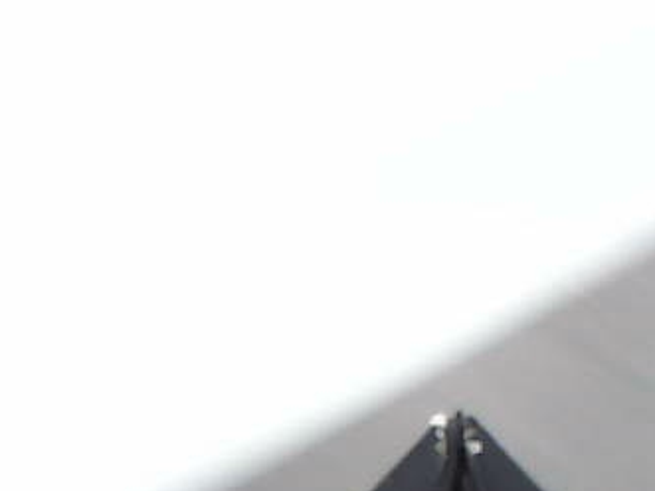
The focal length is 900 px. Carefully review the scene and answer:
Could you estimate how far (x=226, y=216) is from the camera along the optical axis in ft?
2.535

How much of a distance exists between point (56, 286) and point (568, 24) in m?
0.493

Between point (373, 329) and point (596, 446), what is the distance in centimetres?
24.3

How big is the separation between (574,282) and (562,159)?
0.573ft

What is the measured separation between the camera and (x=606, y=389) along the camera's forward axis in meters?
0.844

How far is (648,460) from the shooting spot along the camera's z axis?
2.439 ft

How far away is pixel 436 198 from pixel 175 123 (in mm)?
254

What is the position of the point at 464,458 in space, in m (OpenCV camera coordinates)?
(0.018, 0.028, 0.115)

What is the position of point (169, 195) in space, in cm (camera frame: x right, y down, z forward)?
(-12.5, -4.0, 74.6)

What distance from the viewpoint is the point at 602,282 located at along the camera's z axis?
0.994m

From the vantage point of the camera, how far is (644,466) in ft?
2.430

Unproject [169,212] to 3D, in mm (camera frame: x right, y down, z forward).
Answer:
(-126, -26, 752)

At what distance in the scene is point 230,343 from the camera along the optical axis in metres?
0.832

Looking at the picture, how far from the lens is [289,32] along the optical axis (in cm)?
71.9

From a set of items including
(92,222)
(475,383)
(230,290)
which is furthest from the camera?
(475,383)

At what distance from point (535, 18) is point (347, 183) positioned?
22.3cm

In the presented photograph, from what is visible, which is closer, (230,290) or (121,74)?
(121,74)

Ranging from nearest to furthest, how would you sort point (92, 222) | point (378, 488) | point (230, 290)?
point (378, 488), point (92, 222), point (230, 290)

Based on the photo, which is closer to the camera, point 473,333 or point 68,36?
point 68,36

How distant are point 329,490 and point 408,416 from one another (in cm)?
11.1

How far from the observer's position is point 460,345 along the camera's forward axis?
37.55 inches

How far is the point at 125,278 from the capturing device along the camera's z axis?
765 mm

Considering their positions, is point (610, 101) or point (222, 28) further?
point (610, 101)
